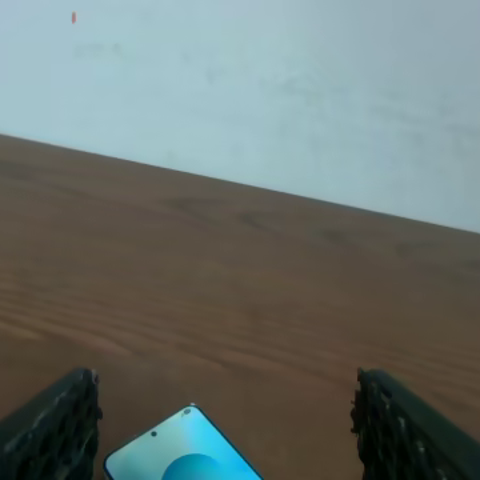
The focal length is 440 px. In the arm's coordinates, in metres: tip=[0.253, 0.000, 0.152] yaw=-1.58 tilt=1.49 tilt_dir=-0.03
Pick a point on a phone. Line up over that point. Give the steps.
Phone: pixel (184, 455)
Where the gripper would land: below the image
Offset right in the image ≈ 0.012 m
Offset up in the image ≈ 0.084 m
Image right, in the arm's axes = (cos(yaw), sin(yaw)) = (cos(-1.58), sin(-1.58)) = (-0.009, -1.000)
Image up, in the arm's axes = (-sin(yaw), cos(yaw)) = (1.000, -0.009)
Move = offset right × image right + offset up × image up = 0.012 × (-0.009, -1.000) + 0.084 × (1.000, -0.009) = (0.084, -0.013) m
Target = tip + move = (0.253, 0.000) + (0.084, -0.013) = (0.337, -0.013) m
Distance to move = √(0.084² + (-0.013)²) = 0.085 m
Lined up before the move (within 0.02 m)? 0.085 ≥ 0.02, so no
